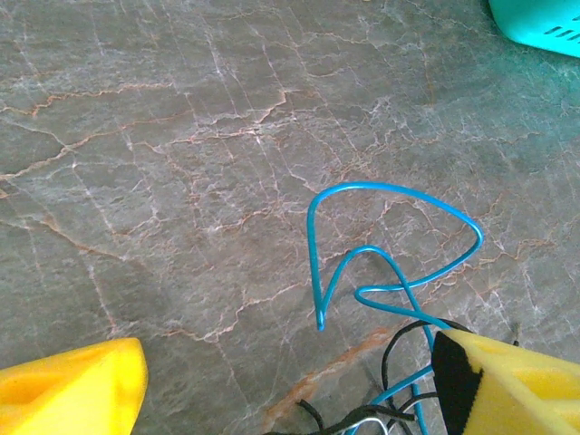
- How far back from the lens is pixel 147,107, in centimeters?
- Close to 11.4 cm.
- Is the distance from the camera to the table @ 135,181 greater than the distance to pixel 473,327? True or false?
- False
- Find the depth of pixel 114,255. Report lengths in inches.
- 3.9 in, roughly.
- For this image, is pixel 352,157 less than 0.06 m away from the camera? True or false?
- False
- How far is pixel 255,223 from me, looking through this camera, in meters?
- It's about 0.118 m away.
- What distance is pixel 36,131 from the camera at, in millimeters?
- Its depth is about 99 mm.
